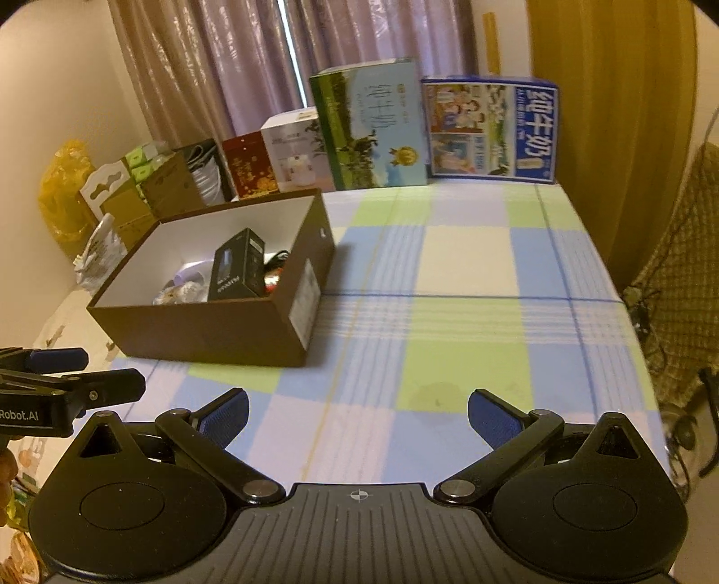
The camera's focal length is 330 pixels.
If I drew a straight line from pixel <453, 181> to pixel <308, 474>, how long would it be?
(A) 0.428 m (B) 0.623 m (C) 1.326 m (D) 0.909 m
B
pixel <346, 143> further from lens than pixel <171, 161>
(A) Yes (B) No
B
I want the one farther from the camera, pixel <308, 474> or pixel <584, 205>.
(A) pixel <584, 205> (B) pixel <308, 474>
A
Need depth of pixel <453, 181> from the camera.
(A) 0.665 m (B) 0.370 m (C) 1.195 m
A
